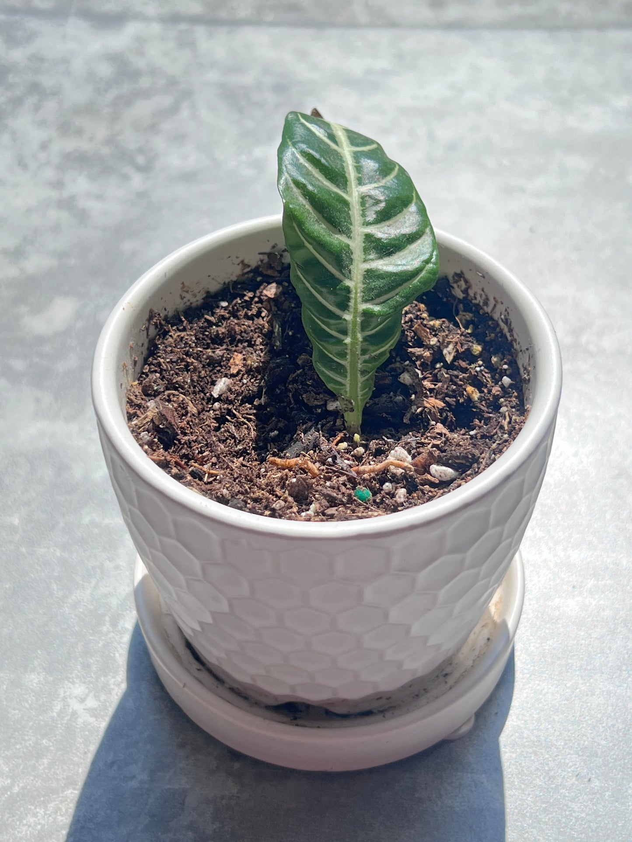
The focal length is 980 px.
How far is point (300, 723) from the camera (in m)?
0.310
